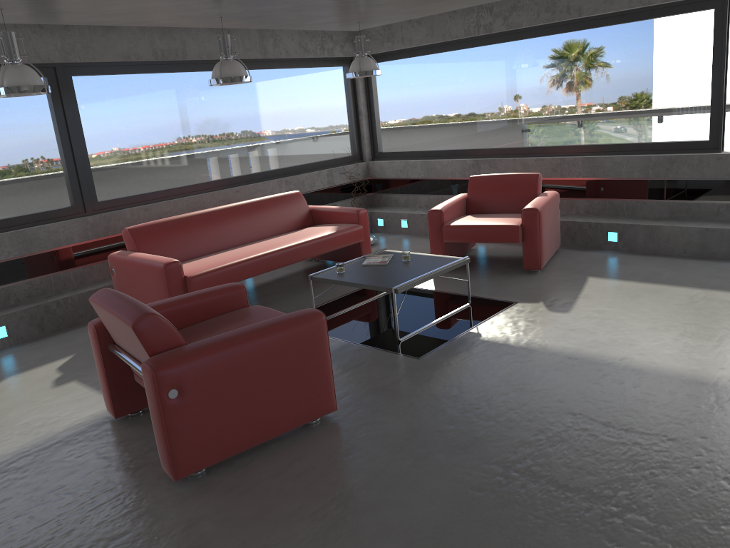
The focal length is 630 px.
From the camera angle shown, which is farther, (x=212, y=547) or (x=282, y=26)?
(x=282, y=26)

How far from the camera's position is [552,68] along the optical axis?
7.37 m

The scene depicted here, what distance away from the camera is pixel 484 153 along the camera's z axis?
26.9ft

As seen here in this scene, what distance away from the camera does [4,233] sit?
5855 millimetres

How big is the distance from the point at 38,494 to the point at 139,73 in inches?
193

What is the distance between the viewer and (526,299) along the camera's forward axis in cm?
555

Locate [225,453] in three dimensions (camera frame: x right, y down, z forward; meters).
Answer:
(-0.73, 0.95, 3.33)

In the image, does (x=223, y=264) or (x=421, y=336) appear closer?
(x=421, y=336)

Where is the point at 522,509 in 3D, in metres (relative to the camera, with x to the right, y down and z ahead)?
(0.69, 1.03, 2.77)

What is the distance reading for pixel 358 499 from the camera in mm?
2963

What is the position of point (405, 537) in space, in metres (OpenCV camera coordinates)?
(0.17, 1.11, 2.67)

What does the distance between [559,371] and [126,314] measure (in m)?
2.65

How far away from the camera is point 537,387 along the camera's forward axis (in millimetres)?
3887

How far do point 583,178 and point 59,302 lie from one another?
5.72 meters

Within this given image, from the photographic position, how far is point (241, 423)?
11.0 feet

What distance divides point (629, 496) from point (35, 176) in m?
5.83

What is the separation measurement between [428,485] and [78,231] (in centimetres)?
483

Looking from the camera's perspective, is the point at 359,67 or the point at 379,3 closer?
the point at 379,3

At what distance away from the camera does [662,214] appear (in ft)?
22.3

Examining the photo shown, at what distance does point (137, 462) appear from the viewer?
3.50 meters

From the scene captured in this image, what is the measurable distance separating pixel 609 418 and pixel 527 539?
1130 millimetres

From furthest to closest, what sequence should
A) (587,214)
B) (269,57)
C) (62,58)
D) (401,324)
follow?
1. (269,57)
2. (587,214)
3. (62,58)
4. (401,324)

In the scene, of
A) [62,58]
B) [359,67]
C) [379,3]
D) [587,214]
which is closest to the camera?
[379,3]
